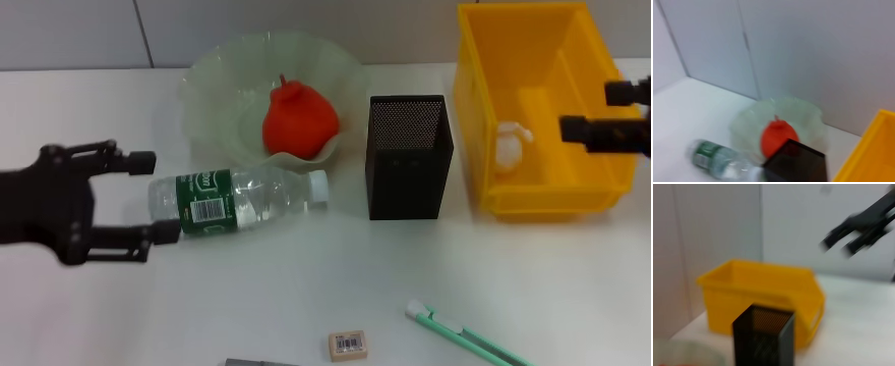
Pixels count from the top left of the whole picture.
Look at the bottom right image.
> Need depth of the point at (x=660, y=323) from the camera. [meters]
about 0.535 m
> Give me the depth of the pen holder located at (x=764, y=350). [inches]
about 15.8 in
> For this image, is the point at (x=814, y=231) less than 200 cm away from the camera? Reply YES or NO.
YES
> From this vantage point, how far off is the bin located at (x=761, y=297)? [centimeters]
about 50.7 cm
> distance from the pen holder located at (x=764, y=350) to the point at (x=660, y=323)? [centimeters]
about 23.4 cm
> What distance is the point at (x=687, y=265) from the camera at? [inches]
about 23.0 in
